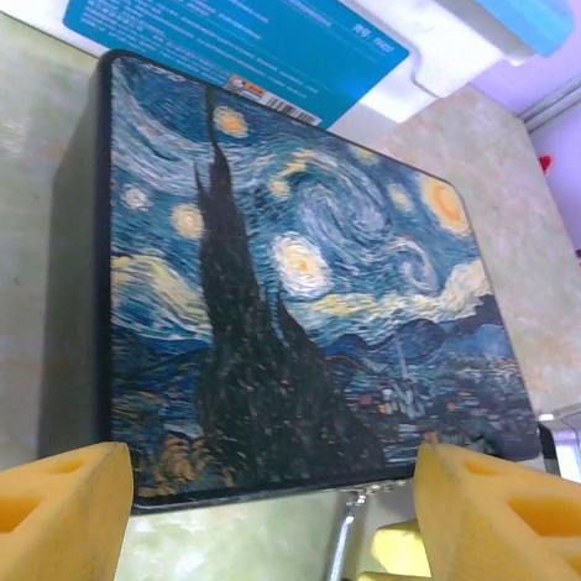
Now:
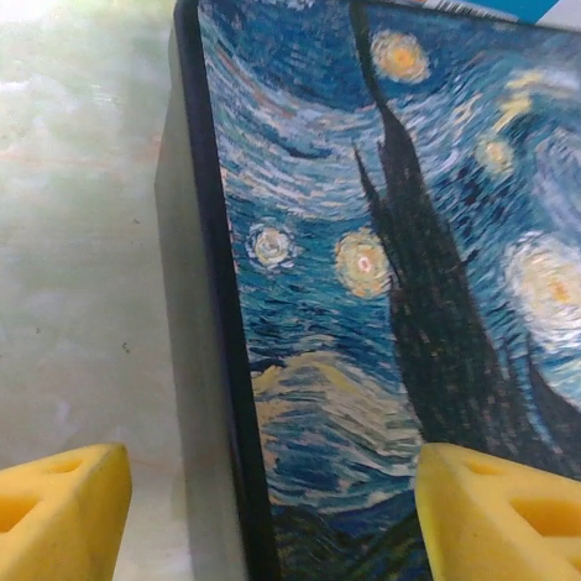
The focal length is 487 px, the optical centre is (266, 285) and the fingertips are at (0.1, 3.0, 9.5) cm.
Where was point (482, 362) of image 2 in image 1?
[249, 289]
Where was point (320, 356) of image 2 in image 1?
[154, 259]
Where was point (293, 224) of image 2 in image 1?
[150, 190]
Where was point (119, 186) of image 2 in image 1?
[25, 170]
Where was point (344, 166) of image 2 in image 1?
[186, 168]
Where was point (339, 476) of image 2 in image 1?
[154, 320]
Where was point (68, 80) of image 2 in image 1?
out of view
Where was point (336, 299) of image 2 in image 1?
[169, 234]
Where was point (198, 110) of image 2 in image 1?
[104, 116]
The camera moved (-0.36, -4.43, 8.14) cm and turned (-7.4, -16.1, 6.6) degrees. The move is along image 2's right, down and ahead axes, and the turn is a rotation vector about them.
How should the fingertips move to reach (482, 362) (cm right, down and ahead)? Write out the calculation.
Same point in image 1: (249, 289)
Lens distortion: small
Corrected for the turn = (249, 289) rotated by (7.4, 16.1, -6.6) degrees = (385, 219)
Shift in y = 219 - 362 = -143 px
Pixels from centre = 219 - 285 = -66 px
Depth = (focal length * move down - pixels from centre * move ahead) / shift = (487 * (-4.43) - (-66) * 8.14) / (-143) = (-2157.41 - (-537.24)) / (-143) = -1620.17 / (-143) = 11.3 cm
Right of the camera = (x - centre x) * depth / focal length = (482 - 266) * 11.3 / 487 = 5.0 cm
Down from the camera = (y - centre y) * depth / focal length = (362 - 285) * 11.3 / 487 = 1.8 cm
Offset = (right, down, depth) - fingertips = (5.0, 1.8, 11.3) - (0.1, 3.0, 9.5) = (4.9, -1.2, 1.8) cm
Between the fingers? no
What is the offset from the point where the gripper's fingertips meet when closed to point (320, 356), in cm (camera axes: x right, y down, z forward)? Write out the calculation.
Same point in image 1: (154, 259)
Lens distortion: small
Corrected for the turn = (154, 259) rotated by (7.4, 16.1, -6.6) degrees = (286, 201)
Shift in y = 201 - 356 = -155 px
Pixels from centre = 201 - 285 = -84 px
Depth = (focal length * move down - pixels from centre * move ahead) / shift = (487 * (-4.43) - (-84) * 8.14) / (-155) = (-2157.41 - (-683.76)) / (-155) = -1473.65 / (-155) = 9.5 cm
Right of the camera = (x - centre x) * depth / focal length = (320 - 266) * 9.5 / 487 = 1.1 cm
Down from the camera = (y - centre y) * depth / focal length = (356 - 285) * 9.5 / 487 = 1.4 cm
Offset = (right, down, depth) - fingertips = (1.1, 1.4, 9.5) - (0.1, 3.0, 9.5) = (1.0, -1.6, 0.0) cm
Between the fingers? maybe
